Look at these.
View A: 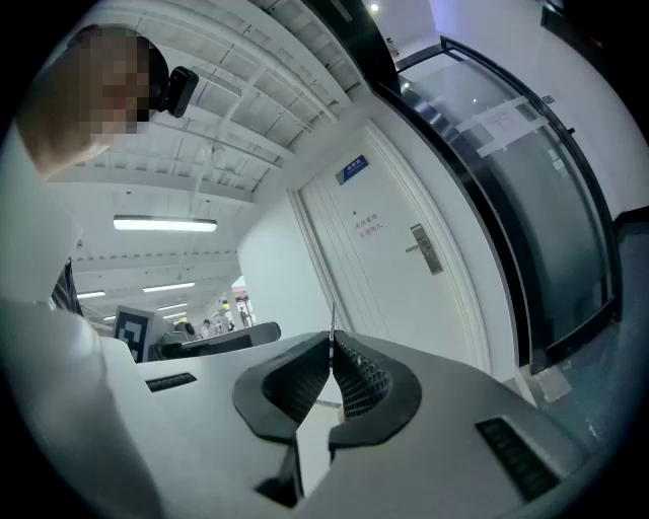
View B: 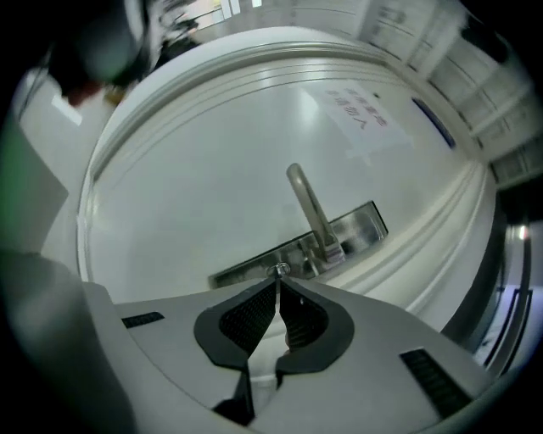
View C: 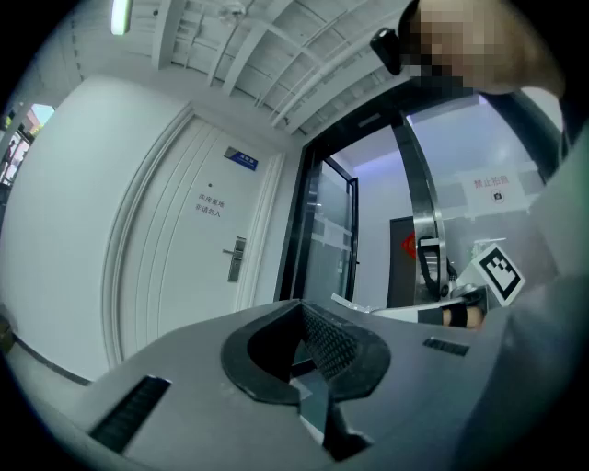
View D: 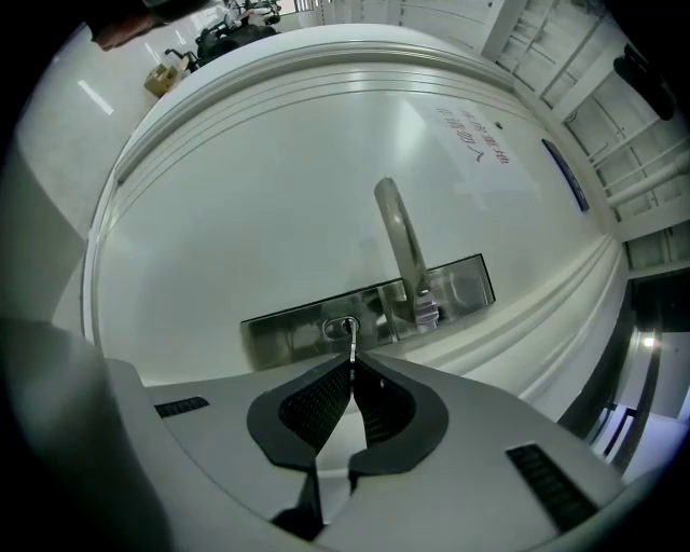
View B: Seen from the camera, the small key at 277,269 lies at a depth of 0.19 m.
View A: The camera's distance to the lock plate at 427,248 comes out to 0.85 m.
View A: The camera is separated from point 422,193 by 0.83 m.
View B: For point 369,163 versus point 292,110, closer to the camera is point 369,163.
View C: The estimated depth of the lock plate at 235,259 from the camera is 0.95 m.
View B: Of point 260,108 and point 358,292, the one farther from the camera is point 260,108.
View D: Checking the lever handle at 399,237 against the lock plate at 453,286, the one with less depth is the lever handle.
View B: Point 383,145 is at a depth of 0.22 m.
